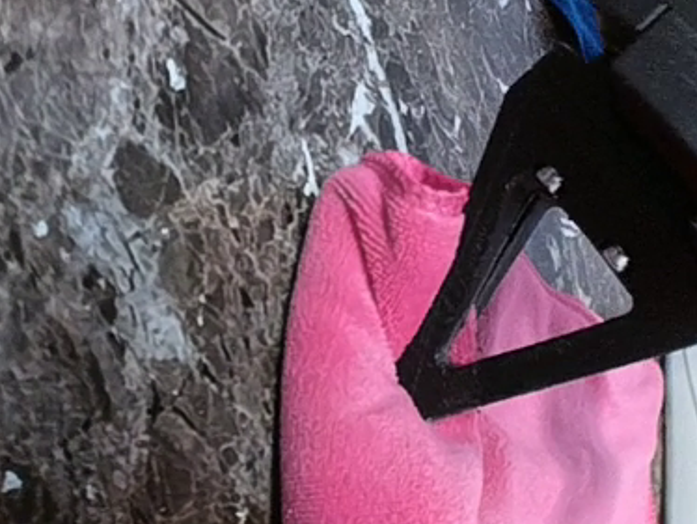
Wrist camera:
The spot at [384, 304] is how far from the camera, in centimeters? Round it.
About 15 centimeters.

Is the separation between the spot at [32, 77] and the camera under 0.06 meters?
Nope.

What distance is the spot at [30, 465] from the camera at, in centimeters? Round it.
About 10 centimeters.

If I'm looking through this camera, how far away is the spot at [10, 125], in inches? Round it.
About 4 inches.

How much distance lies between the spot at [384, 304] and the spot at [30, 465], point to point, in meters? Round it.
About 0.09 meters.

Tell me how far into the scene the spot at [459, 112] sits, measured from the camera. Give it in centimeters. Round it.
About 24 centimeters.

